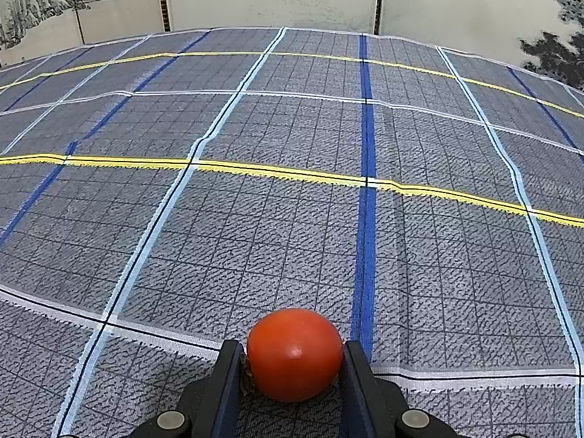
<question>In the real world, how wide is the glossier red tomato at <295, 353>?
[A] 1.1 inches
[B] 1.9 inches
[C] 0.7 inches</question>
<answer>A</answer>
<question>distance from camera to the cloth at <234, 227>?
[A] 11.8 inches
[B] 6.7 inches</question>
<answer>B</answer>
